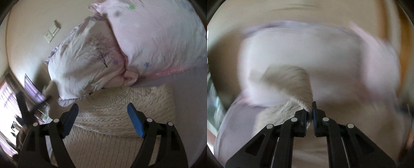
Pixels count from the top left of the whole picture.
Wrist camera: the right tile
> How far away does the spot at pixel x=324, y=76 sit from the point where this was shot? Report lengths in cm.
22.5 centimetres.
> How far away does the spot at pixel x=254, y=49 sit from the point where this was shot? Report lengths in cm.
18.4 centimetres.
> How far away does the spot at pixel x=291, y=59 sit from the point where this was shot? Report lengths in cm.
19.8 centimetres.
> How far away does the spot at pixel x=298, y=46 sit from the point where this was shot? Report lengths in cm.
19.0 centimetres.
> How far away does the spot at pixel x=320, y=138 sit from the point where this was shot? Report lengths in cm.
16.0 centimetres.
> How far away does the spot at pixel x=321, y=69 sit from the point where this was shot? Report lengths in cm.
21.6 centimetres.
